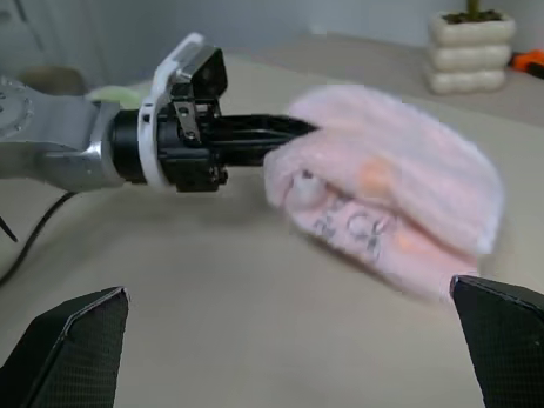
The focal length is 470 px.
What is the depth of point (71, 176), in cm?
31.2
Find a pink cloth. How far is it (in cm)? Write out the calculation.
Location: (383, 184)
Endpoints: (303, 136), (492, 247)
Size in the image = sqrt((492 - 303)^2 + (247 - 136)^2) = 219 px
Real size: about 13.7 cm
Distance = focal length * real size / size in the image = 470 * 13.7 / 219 = 29.4 cm
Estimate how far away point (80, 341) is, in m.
0.07
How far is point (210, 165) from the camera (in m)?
0.31
